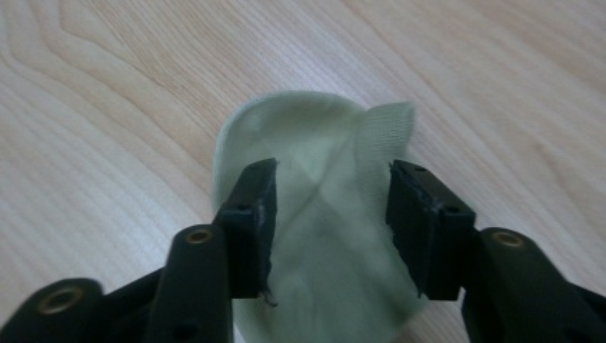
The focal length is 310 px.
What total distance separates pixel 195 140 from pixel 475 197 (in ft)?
0.376

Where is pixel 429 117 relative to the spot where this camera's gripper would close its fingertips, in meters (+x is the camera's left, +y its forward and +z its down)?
(-0.044, 0.017, -0.029)

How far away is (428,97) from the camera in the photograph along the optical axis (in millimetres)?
132

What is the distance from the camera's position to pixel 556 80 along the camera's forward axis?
13.3 centimetres

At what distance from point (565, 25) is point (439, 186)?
0.123 metres

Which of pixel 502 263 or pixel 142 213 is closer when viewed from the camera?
pixel 502 263

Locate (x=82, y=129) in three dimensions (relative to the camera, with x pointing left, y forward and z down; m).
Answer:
(0.093, 0.131, -0.018)

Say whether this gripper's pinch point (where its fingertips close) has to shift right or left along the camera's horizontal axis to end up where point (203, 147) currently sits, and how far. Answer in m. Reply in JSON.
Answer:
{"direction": "left", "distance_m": 0.049}

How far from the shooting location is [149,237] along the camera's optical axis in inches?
4.70

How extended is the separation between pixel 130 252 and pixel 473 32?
172mm

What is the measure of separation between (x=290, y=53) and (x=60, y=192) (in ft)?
0.366

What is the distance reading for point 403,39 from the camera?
139mm

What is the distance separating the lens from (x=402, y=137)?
103 millimetres

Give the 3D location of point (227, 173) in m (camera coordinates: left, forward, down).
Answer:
(0.025, 0.102, 0.001)

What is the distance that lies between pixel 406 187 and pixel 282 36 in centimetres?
9.3

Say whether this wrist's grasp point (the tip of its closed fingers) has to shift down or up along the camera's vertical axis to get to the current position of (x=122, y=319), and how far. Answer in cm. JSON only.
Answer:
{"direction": "down", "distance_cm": 2.3}

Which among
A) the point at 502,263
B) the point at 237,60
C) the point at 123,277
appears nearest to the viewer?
the point at 502,263

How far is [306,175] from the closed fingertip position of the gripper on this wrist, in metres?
0.012

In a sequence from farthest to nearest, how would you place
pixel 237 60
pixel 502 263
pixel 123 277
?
pixel 237 60 → pixel 123 277 → pixel 502 263

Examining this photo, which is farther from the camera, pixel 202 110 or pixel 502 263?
pixel 202 110

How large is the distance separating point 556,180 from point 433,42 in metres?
0.076

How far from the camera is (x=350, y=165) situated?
10.4cm

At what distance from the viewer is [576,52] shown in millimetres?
136

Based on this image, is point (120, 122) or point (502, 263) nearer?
point (502, 263)

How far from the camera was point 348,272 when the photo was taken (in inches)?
3.77

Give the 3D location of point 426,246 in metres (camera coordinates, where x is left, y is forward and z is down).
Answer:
(-0.030, 0.076, 0.018)

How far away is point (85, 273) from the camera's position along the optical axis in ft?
0.382
